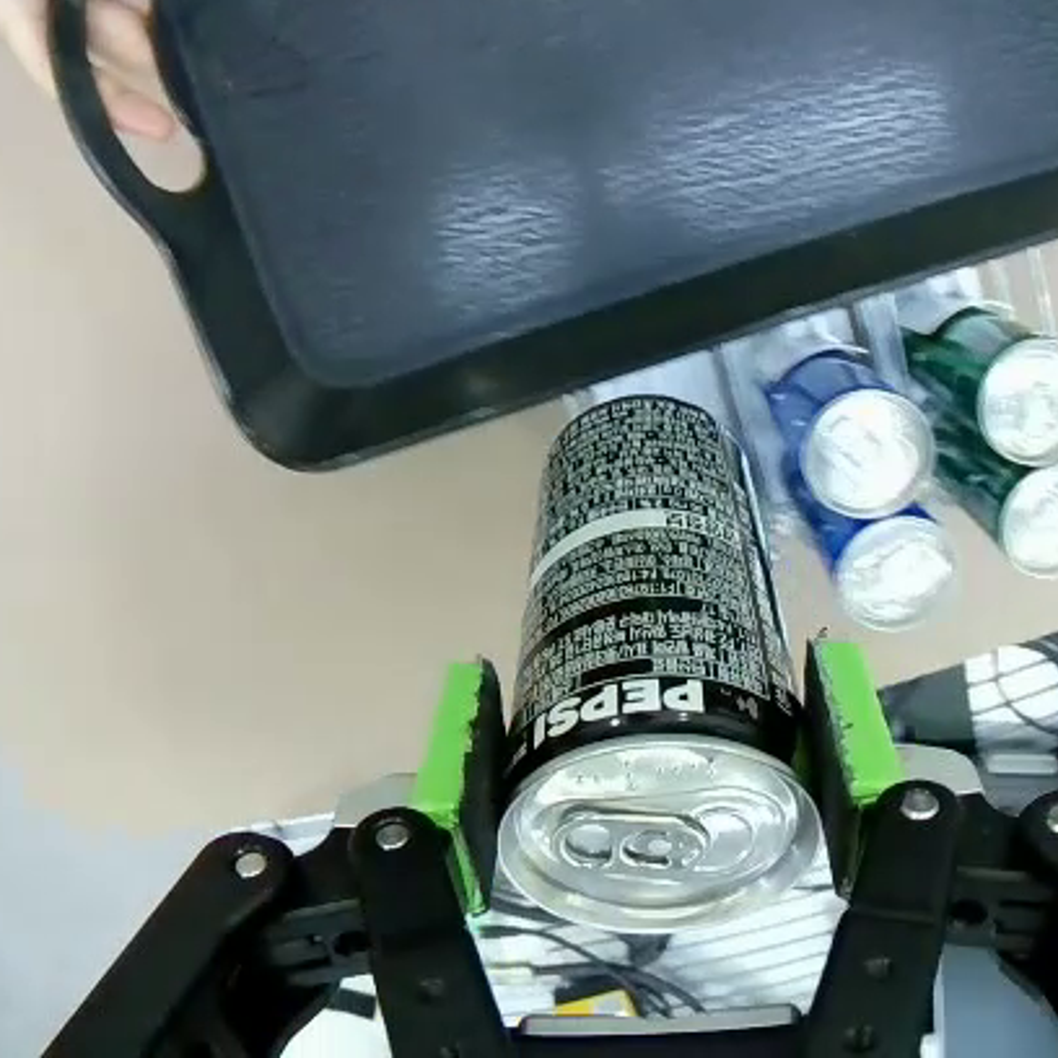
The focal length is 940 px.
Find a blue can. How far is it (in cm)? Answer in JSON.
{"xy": [862, 447], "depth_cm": 35.2}
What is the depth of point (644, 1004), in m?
0.77
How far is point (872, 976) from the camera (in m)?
0.08
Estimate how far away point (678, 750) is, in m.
0.12
